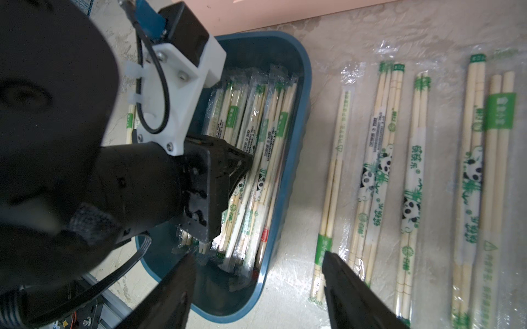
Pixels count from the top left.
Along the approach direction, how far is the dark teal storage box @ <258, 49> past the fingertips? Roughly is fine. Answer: Roughly 16 cm.
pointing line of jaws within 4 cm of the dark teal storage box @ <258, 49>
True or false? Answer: false
